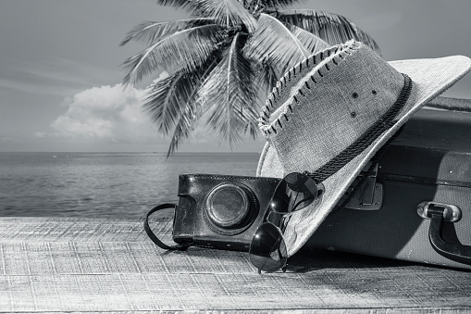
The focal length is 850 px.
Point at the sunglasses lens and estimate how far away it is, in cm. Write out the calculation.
Pixel: (268, 248)
Opposite edges: (266, 222), (269, 271)
Span in pixels = √((269 − 266)² + (271 − 222)²) = 49 px
Physical span ≈ 6.0 cm
Distance = focal length × physical span ÷ span in pixels = 850 × 6.0 ÷ 49 = 104.1 cm
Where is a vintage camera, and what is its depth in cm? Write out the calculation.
Pixel: (220, 209)
Opposite edges: (174, 222), (271, 195)
Span in pixels = √((271 − 174)² + (222 − 195)²) = 101 px
Physical span ≈ 13.1 cm
Distance = focal length × physical span ÷ span in pixels = 850 × 13.1 ÷ 101 = 110.2 cm
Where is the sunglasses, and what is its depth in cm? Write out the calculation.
Pixel: (278, 219)
Opposite edges: (258, 272), (303, 172)
Span in pixels = √((303 − 258)² + (272 − 172)²) = 110 px
Physical span ≈ 13.6 cm
Distance = focal length × physical span ÷ span in pixels = 850 × 13.6 ÷ 110 = 105.1 cm
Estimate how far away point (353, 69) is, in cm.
108.1
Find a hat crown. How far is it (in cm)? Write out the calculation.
Pixel: (328, 104)
Opposite edges: (275, 146), (384, 61)
Span in pixels = √((384 − 275)² + (146 − 61)²) = 138 px
Physical span ≈ 17.7 cm
Distance = focal length × physical span ÷ span in pixels = 850 × 17.7 ÷ 138 = 109.0 cm
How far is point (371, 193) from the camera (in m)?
1.093
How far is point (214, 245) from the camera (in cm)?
111.0
